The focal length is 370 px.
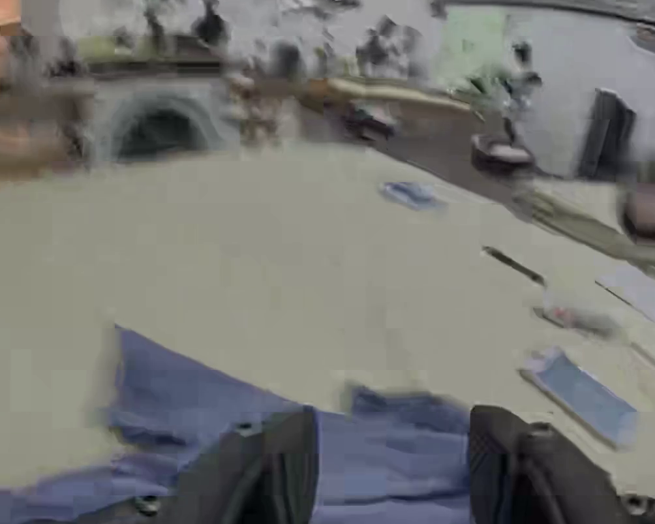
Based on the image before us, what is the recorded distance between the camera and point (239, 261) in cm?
54.5

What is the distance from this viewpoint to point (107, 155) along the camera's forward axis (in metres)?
1.311

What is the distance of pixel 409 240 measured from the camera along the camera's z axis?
661 mm

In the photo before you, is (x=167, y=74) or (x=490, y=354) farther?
(x=167, y=74)

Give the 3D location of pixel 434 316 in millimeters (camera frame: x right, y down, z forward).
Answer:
(139, 73, 468)

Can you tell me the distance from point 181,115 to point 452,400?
1478 millimetres

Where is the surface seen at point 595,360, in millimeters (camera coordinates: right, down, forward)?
(339, 134, 384)

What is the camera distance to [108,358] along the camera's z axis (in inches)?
13.83

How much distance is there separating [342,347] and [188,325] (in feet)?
0.588

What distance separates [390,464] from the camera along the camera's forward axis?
284 millimetres

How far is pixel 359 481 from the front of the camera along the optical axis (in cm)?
27.0

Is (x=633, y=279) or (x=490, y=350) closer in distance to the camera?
(x=490, y=350)

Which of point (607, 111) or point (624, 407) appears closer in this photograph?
point (624, 407)

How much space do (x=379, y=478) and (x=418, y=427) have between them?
0.063 metres

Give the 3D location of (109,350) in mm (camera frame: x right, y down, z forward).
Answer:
(-241, 96, 363)

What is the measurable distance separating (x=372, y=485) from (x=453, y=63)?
229.09 inches

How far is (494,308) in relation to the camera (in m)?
0.489

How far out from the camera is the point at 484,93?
3743 millimetres

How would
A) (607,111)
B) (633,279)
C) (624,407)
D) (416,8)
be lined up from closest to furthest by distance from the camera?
(624,407), (633,279), (607,111), (416,8)

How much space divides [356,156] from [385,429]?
99.8 cm

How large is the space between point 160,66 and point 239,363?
1.339 meters

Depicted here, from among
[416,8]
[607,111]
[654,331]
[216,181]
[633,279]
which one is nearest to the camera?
[654,331]

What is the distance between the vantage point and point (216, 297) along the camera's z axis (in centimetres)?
46.5
